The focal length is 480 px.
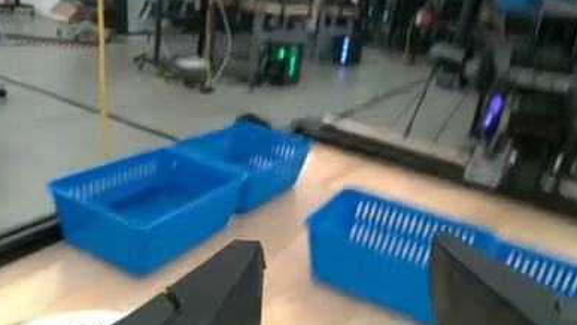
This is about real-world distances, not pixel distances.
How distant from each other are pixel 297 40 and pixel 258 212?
16.241 feet

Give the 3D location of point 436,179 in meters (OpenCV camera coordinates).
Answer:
(0.226, 0.026, 0.734)

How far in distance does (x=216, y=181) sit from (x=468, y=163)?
1.499ft

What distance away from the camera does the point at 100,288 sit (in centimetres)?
37.5

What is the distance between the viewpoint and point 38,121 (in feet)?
10.261

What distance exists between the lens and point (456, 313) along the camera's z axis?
89mm

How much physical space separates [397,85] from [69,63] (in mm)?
3414

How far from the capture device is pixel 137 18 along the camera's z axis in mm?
5595

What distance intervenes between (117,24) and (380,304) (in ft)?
19.600

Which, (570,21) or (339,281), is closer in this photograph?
(339,281)

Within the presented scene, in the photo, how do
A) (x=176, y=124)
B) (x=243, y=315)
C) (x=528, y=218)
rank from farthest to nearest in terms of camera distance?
1. (x=176, y=124)
2. (x=528, y=218)
3. (x=243, y=315)

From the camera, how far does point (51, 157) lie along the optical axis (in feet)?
8.725

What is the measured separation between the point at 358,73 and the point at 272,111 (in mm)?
1883

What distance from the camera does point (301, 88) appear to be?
4.986 m

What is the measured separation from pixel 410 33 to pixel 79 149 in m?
3.739

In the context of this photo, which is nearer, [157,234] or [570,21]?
[157,234]

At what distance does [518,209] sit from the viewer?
2.180 feet

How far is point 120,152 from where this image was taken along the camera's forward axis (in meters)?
2.853

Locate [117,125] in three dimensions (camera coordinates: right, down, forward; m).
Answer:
(-1.162, -0.247, 3.297)

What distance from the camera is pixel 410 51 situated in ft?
17.238

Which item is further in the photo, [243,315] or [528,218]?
[528,218]

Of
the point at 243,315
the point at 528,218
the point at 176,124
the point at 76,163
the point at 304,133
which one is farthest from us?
the point at 176,124

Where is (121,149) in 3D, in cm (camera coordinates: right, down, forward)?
(-99.7, -7.5, 290.6)
